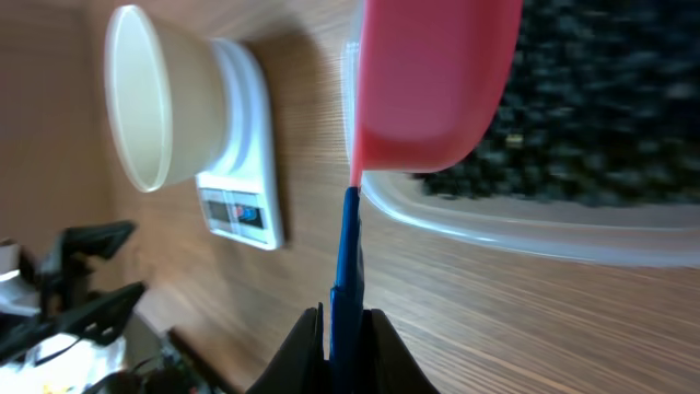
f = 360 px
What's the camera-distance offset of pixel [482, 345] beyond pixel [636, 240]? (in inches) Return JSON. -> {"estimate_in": 4.7}
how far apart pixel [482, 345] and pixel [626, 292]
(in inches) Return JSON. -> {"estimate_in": 3.6}
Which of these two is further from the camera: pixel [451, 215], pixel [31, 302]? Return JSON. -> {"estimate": "pixel [31, 302]"}
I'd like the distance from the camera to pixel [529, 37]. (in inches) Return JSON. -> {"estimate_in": 5.4}
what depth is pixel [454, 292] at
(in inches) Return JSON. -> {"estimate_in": 9.4}
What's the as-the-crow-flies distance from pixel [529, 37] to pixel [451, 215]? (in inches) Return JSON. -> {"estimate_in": 3.1}
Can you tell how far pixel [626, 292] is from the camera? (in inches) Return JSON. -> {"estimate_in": 6.7}
